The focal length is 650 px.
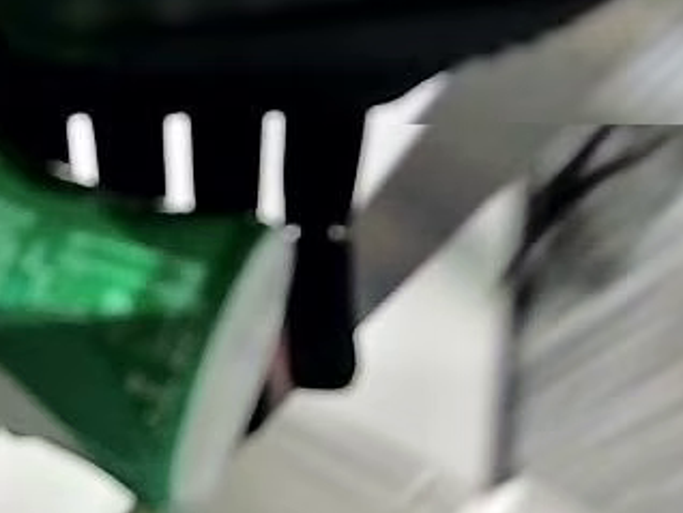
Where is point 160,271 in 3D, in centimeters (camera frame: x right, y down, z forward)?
(-2.3, 0.2, 8.0)

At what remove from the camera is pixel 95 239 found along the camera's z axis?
0.262 ft

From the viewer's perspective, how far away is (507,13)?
6.5 centimetres

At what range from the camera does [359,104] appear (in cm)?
8.5

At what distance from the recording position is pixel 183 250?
0.082 m

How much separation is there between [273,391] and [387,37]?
77 mm

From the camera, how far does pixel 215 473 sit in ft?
0.308

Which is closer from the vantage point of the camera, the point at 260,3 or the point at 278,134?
the point at 260,3

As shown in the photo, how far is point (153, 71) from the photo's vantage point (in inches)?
2.55

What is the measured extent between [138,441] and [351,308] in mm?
56

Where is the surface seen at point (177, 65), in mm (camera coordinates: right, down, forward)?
(-16, -19, 63)

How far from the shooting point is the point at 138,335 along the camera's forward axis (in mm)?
78

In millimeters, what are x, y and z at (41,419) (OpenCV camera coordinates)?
(-40, 22, 81)

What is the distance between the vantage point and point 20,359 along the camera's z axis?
7.7 cm

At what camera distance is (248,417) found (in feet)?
0.339

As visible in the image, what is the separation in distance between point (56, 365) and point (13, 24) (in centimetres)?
4.3
